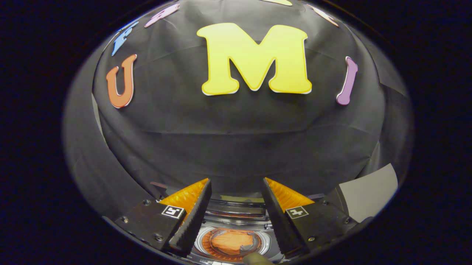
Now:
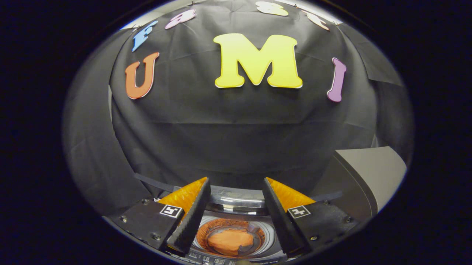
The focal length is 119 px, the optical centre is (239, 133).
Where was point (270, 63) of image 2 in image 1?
[273, 62]
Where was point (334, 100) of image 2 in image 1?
[342, 103]
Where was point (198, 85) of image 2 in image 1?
[183, 91]
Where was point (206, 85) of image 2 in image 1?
[192, 90]
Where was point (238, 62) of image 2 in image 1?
[230, 60]
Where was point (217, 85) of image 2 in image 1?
[204, 92]
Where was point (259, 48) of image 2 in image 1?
[258, 42]
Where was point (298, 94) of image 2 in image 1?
[305, 97]
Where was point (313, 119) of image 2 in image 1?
[318, 125]
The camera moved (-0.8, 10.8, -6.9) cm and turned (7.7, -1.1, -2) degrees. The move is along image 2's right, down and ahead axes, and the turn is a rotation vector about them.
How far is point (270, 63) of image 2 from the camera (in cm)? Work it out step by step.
In image 1: (273, 62)
Lens distortion: too large to triangulate
Depth ≈ 39.5 cm
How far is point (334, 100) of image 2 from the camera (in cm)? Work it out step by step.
In image 1: (342, 103)
Lens distortion: too large to triangulate
Depth ≈ 44.1 cm
